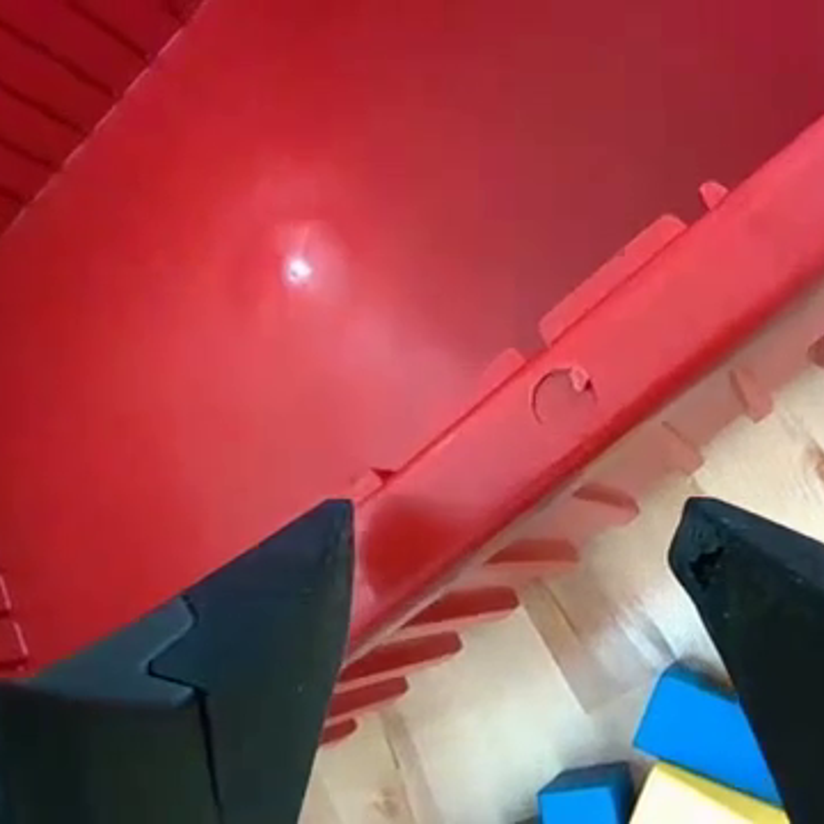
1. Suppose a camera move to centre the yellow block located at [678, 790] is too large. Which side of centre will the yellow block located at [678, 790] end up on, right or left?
left
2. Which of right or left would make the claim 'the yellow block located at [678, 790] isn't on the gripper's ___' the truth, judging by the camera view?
left
